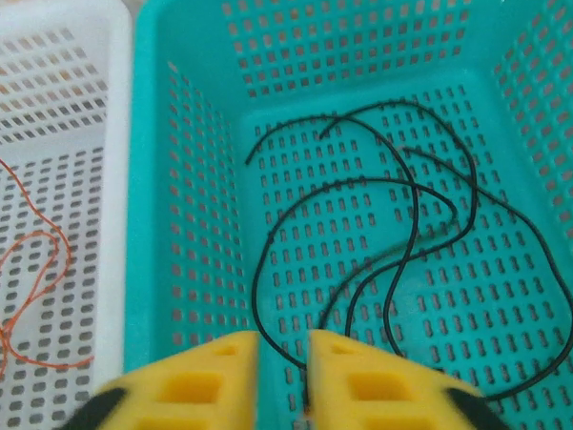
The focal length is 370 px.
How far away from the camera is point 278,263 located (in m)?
0.258

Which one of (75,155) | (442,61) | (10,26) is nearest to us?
(10,26)

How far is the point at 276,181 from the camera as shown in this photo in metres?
0.285

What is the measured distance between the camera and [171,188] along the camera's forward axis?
19.0 centimetres

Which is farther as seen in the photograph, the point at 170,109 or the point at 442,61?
the point at 442,61

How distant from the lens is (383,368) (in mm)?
72

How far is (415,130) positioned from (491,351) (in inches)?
6.18

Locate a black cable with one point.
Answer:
(416, 205)

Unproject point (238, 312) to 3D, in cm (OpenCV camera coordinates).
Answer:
(-2.9, 5.9, 22.8)

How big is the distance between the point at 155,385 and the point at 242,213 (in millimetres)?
204

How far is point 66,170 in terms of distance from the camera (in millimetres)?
310

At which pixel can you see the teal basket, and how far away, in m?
(147, 173), 0.178 m

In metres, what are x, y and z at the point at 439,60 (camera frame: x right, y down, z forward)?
(0.117, -0.118, 0.282)

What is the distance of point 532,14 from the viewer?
22.9 centimetres

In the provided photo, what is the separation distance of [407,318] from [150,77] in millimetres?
208

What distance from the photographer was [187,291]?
18.1 cm

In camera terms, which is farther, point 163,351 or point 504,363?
point 504,363

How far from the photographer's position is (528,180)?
0.247 metres

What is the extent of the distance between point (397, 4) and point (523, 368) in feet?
0.785
